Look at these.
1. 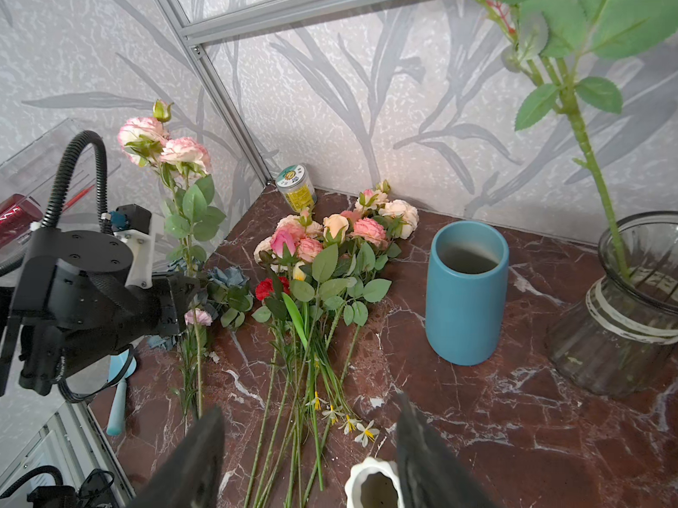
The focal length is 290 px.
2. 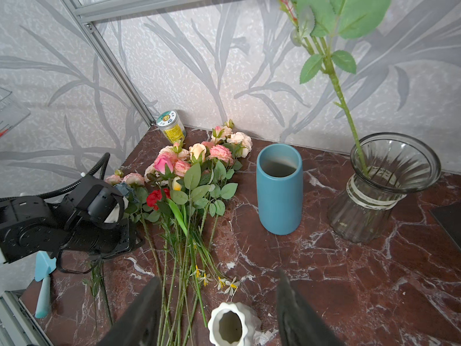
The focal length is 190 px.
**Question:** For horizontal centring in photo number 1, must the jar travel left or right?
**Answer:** left

